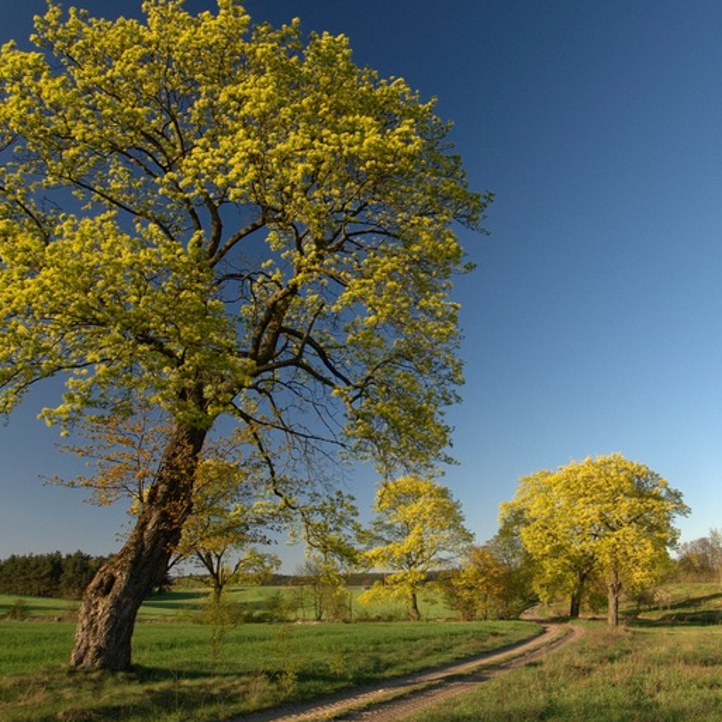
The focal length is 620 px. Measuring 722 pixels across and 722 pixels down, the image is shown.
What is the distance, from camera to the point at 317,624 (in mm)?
47913

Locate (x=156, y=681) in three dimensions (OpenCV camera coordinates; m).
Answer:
(-5.06, 7.93, 15.36)

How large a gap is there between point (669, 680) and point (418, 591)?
41.6 meters

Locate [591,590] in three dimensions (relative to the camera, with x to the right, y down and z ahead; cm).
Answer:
(2214, 2201, 6041)

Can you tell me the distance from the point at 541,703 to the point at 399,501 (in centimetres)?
3719

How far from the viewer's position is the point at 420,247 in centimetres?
1448

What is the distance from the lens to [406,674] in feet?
69.5

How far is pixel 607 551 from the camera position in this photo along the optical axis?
4479 cm

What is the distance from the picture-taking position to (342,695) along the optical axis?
1698cm

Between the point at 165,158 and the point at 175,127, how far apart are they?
85 centimetres

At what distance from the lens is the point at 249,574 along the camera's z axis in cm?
2124

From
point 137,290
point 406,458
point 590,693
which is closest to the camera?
point 137,290

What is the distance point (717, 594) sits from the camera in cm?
7288

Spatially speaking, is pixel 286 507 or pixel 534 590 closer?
pixel 286 507

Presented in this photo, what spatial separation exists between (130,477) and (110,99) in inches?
383

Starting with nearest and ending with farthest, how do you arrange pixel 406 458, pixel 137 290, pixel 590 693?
pixel 137 290 < pixel 590 693 < pixel 406 458

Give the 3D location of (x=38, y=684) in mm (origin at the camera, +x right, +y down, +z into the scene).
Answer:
(-7139, 7152, 13680)

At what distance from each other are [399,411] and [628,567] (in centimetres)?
3628

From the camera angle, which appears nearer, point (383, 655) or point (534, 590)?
point (383, 655)

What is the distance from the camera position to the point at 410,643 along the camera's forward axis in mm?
29164

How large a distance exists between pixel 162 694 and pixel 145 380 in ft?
25.3

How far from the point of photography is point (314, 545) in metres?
16.9

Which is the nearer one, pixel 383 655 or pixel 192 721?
pixel 192 721
